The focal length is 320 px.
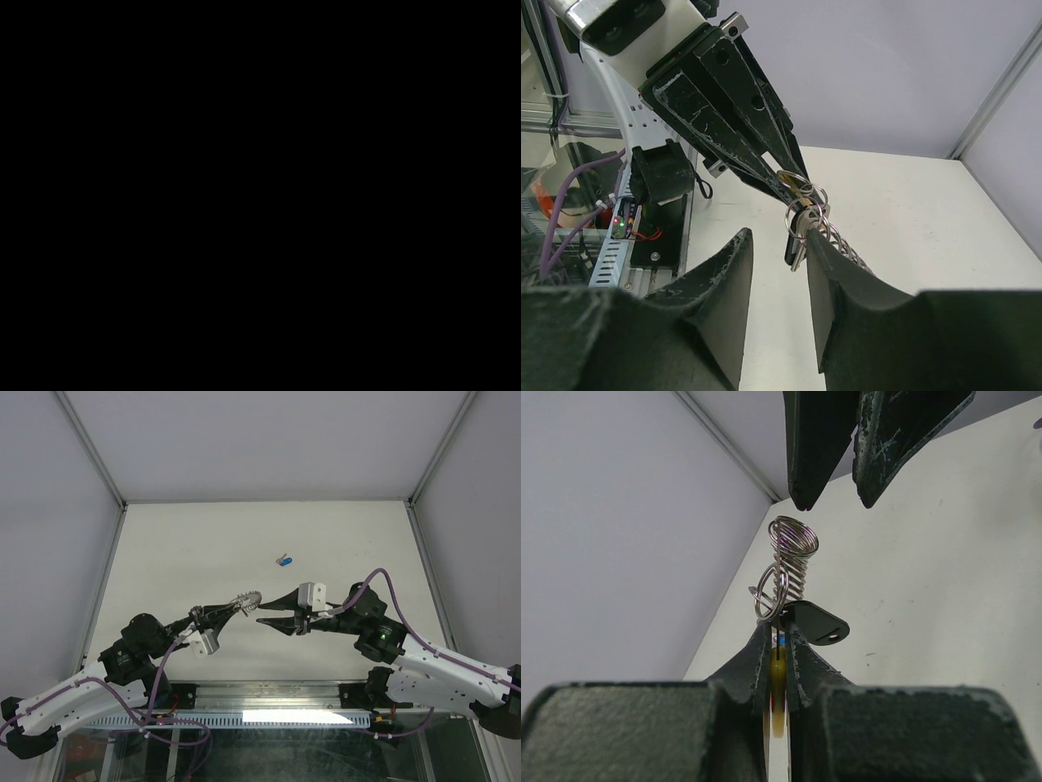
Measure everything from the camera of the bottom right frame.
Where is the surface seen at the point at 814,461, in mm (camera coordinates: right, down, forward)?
(14, -57, 142)

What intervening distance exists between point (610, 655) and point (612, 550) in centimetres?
22.2

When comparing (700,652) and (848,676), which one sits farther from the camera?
(700,652)

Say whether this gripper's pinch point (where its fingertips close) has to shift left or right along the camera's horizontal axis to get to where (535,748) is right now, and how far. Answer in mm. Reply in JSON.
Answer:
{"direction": "left", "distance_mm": 24}

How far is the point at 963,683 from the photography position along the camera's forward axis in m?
0.355

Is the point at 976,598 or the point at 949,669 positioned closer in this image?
the point at 949,669

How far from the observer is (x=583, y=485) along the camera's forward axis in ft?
2.158

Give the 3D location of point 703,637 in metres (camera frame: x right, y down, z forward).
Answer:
(-0.198, 0.121, 0.808)

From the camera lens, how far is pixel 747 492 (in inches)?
38.29

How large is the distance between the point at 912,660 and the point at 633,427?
77.6 centimetres

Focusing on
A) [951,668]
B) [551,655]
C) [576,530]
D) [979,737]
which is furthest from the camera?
[576,530]

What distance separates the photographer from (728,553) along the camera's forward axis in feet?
2.944

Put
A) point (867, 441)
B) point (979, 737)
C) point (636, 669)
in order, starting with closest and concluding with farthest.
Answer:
1. point (979, 737)
2. point (867, 441)
3. point (636, 669)

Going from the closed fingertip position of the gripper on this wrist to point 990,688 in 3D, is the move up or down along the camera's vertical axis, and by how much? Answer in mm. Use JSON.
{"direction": "down", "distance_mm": 86}

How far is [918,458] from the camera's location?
64.9 centimetres

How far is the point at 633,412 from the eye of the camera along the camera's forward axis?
0.746 meters

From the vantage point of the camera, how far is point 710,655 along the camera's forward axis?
2.405ft

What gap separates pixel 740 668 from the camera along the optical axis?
0.291 feet

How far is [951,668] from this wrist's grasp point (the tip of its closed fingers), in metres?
0.308

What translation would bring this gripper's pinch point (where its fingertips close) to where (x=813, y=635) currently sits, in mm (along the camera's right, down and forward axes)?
(16, 5, 12)

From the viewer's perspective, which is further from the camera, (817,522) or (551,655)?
(817,522)

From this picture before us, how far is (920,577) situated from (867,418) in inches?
15.98

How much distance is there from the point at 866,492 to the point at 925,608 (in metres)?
0.368

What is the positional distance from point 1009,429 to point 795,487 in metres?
0.593

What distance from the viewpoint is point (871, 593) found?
1.712 ft

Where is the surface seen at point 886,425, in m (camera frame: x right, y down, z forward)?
(0.040, -0.063, 0.121)

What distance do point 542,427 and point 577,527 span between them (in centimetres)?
19.6
